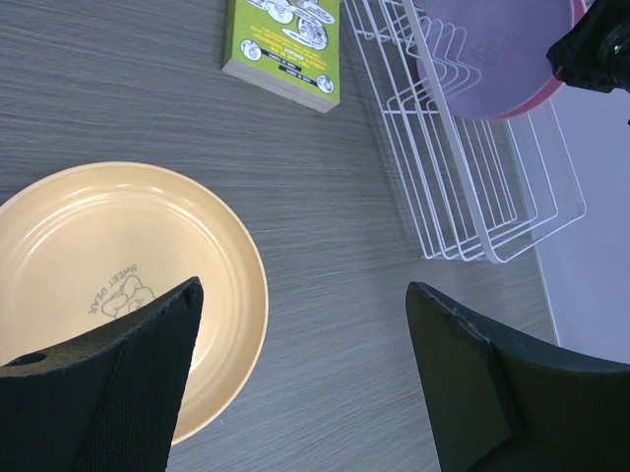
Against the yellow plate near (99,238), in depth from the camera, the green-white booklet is farther.
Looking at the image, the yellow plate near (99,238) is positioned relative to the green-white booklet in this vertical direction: down.
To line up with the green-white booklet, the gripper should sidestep left.
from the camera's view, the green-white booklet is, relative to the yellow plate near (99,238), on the right.
